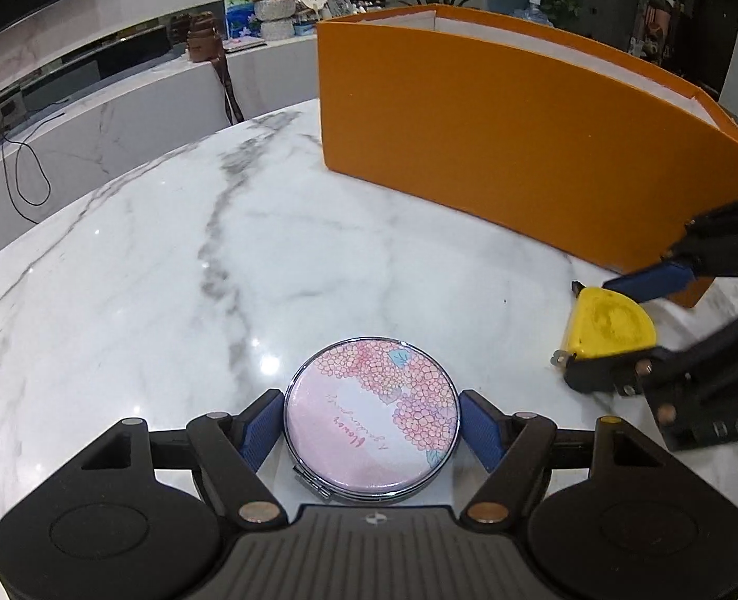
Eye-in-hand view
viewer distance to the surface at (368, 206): 26.0 cm
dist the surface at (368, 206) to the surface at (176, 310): 14.1 cm
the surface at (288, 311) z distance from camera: 20.0 cm
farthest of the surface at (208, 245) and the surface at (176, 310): the surface at (208, 245)
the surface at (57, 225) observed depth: 26.3 cm
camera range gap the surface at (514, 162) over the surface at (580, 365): 6.0 cm
